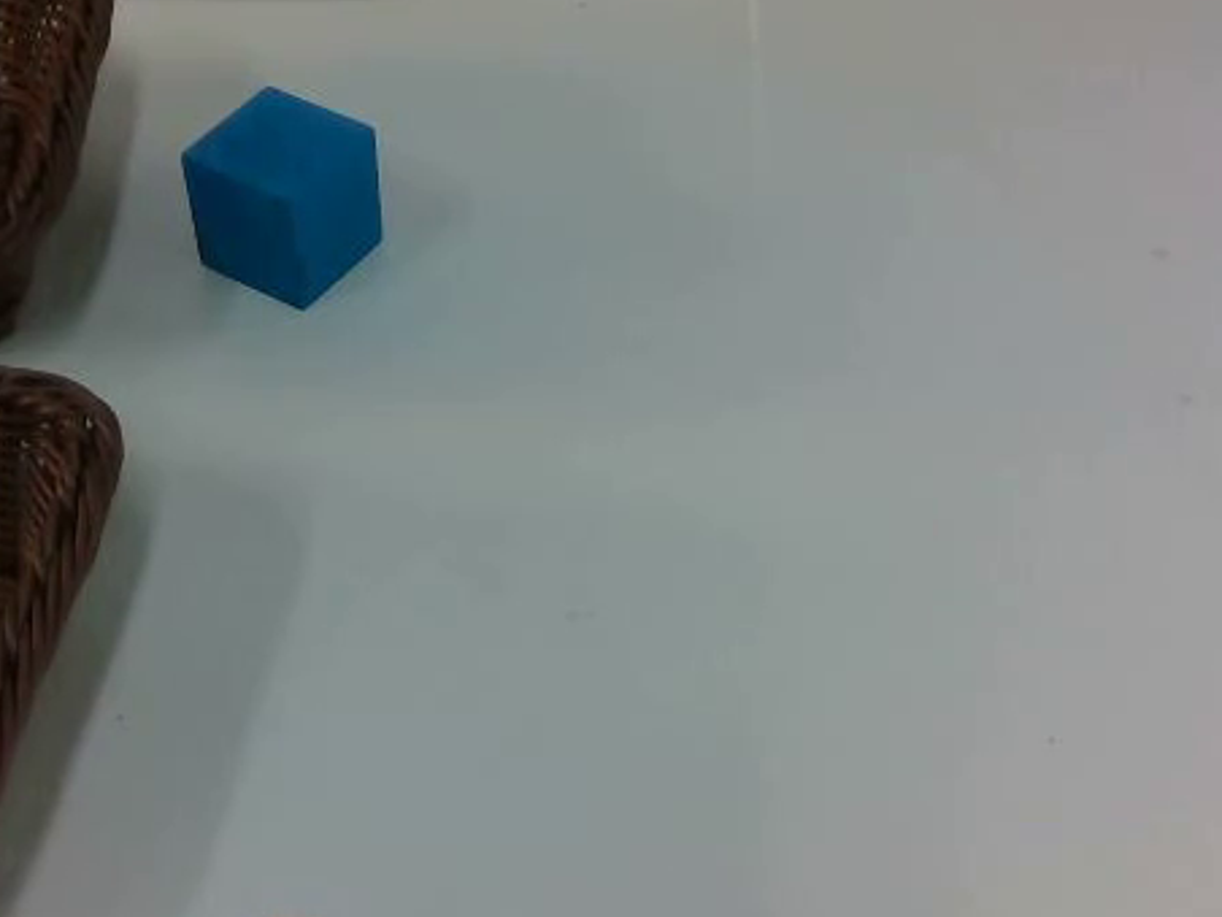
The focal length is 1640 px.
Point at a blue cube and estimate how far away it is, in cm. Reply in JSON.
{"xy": [285, 196], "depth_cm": 55.1}
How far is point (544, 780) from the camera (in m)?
0.45
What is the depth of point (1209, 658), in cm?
46.8
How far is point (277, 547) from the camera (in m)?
0.52
